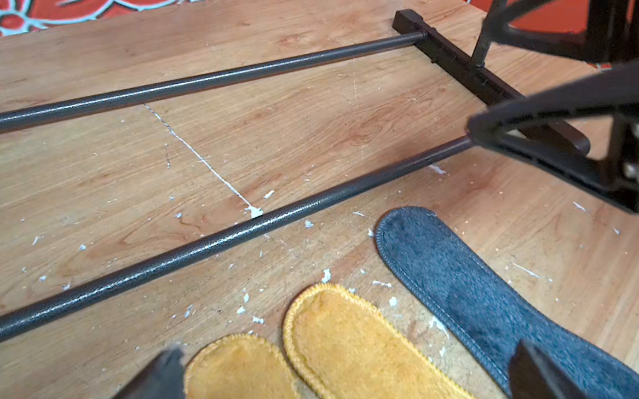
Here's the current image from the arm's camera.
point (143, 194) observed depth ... 30.2 cm
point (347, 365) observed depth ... 23.3 cm
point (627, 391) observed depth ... 23.6 cm
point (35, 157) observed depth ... 31.4 cm
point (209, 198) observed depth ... 30.5 cm
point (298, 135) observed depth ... 36.3 cm
